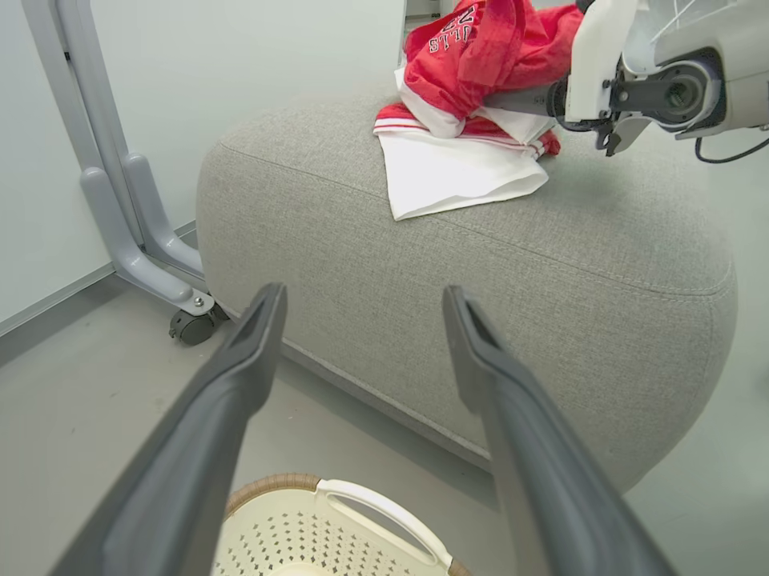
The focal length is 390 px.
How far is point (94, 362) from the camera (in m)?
0.627
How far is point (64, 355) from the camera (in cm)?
63.2
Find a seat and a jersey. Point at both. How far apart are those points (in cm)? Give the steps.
Seat: at (561, 264), depth ≈ 31.2 cm
Jersey: at (481, 56), depth ≈ 32.0 cm
Gap in the image plane ≈ 18.6 cm
Depth gap = 32.0 − 31.2 = 0.8 cm
Distance = √(gap in the image plane² + depth gap²) = √(18.6² + 0.8²) = 18.6 cm
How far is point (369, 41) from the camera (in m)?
1.096
